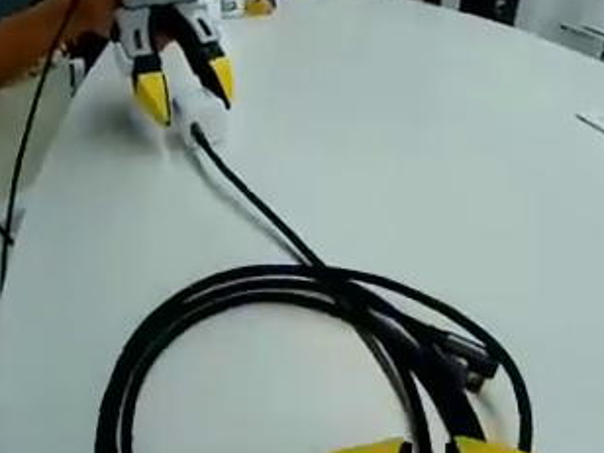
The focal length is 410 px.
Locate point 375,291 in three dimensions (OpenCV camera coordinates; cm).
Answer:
(3.6, 3.2, 20.2)

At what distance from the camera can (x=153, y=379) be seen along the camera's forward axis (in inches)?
6.38

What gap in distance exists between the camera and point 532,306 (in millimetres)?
187

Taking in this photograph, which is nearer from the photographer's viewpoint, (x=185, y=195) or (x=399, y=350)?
(x=399, y=350)

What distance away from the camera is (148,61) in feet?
1.050

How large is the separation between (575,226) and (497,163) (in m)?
0.102

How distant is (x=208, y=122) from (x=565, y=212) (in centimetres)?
29.8

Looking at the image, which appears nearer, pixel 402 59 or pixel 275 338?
pixel 275 338

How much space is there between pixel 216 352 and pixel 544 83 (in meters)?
0.742

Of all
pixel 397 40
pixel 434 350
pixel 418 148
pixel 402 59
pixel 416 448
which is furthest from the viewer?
pixel 397 40

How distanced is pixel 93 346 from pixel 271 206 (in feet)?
0.478

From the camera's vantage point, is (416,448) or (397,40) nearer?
(416,448)

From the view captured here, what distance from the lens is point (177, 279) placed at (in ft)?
0.726

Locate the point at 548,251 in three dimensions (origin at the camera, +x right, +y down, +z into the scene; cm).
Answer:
(15.2, 1.4, 22.5)

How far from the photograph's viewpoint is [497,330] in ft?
0.578

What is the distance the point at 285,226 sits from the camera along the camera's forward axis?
0.792 ft

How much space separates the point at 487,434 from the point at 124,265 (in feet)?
0.693

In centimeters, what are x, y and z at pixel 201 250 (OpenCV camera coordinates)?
(-6.1, 1.3, 24.2)

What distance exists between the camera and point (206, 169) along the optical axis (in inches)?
12.95

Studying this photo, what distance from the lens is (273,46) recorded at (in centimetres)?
81.6

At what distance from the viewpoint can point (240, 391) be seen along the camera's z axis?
15.8cm

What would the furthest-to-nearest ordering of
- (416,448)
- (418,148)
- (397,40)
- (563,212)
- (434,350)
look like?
(397,40)
(418,148)
(563,212)
(434,350)
(416,448)

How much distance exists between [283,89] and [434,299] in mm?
412
